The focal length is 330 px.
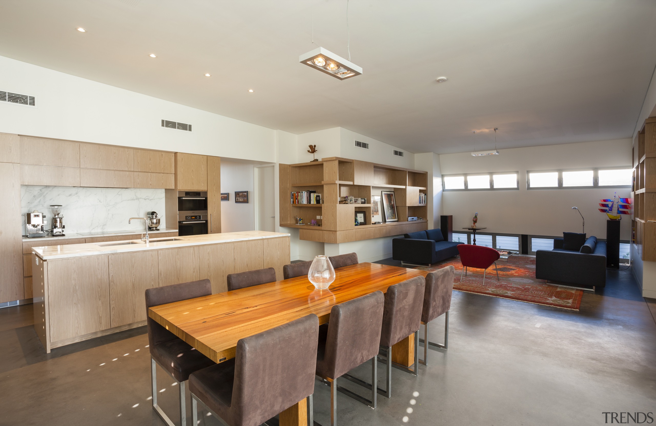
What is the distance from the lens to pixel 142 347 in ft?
10.8

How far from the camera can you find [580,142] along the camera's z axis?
28.0 feet

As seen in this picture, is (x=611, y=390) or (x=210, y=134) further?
(x=210, y=134)

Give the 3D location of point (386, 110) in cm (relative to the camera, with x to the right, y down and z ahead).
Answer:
(104, -184, 590)

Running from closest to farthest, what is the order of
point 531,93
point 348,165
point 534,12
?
point 534,12
point 531,93
point 348,165

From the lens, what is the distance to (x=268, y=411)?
1573 millimetres

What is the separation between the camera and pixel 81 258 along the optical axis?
3301 mm

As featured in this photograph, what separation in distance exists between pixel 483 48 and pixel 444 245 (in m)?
5.23

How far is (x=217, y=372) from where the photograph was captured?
187cm

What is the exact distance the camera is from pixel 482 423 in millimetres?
2158

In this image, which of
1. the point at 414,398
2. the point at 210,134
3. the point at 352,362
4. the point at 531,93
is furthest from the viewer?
the point at 210,134

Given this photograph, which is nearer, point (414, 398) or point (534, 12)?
point (414, 398)

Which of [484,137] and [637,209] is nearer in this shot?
[637,209]

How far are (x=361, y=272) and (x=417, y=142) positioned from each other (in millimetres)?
6298

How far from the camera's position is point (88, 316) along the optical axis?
3.38m

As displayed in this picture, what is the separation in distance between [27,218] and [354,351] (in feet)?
17.4

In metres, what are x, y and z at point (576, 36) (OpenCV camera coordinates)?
(2.53, -1.80, 3.36)

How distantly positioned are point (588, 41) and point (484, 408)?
374cm

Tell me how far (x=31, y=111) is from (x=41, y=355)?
10.3 feet

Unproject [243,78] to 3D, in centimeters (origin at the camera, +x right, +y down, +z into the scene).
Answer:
(-116, -185, 454)

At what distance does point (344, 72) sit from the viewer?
8.39 feet

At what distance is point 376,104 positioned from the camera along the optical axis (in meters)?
5.60

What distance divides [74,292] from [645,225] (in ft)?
23.6
